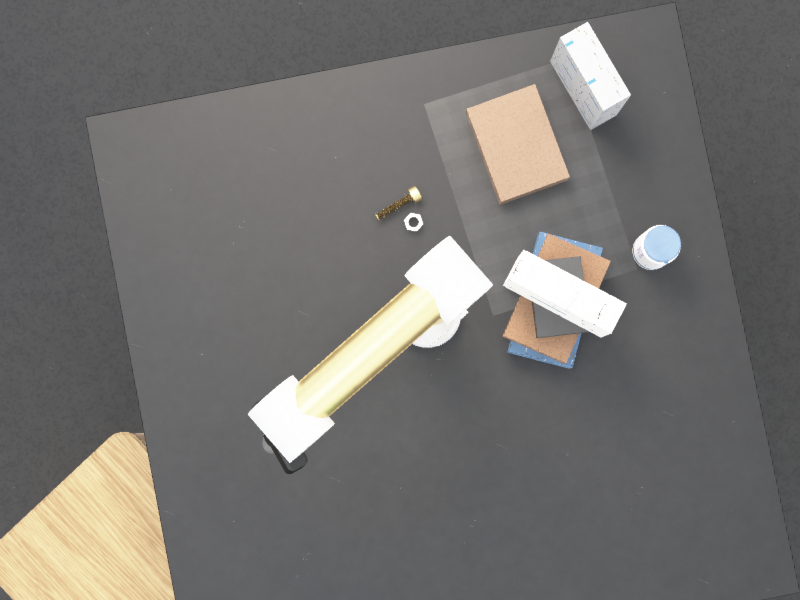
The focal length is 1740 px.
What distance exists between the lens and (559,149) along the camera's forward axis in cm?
329.7

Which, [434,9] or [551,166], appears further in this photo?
[434,9]

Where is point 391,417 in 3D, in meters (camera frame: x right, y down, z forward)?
(-0.016, 0.223, 3.312)

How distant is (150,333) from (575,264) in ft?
2.682

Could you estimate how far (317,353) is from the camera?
3.320m

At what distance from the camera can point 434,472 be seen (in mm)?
3305

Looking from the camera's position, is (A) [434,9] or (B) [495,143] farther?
(A) [434,9]

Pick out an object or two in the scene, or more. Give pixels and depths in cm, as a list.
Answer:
- bolt [401,202]: 331.7 cm
- jar [656,247]: 318.4 cm

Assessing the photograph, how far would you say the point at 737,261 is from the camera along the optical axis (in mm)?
4161

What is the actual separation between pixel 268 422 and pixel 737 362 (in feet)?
3.304

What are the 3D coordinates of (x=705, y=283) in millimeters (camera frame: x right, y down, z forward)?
(584, -32, 3330)

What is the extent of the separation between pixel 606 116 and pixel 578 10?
100.1 centimetres

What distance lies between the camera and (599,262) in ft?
10.601

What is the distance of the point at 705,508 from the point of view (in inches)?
129.96

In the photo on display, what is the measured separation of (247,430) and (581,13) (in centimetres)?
148.4

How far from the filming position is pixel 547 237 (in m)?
3.234

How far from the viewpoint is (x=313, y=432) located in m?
2.783
